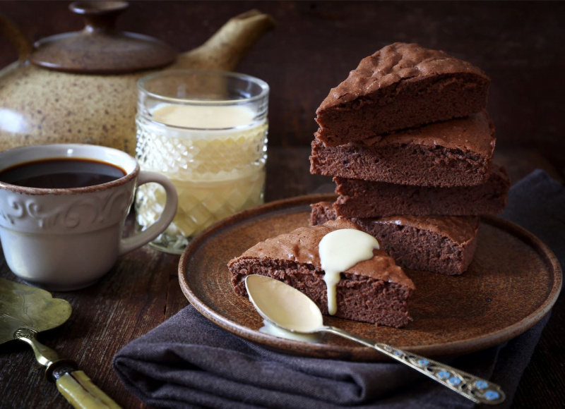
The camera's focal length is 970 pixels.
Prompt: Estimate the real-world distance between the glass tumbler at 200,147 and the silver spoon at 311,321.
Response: around 15 cm

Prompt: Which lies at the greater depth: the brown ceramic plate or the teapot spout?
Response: the teapot spout

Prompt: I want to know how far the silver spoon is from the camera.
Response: around 48 cm

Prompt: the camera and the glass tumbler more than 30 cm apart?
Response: yes

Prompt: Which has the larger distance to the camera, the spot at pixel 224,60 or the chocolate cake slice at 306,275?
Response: the spot at pixel 224,60

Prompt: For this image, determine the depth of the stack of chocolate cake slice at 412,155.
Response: around 54 cm

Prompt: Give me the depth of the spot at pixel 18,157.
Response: around 55 cm

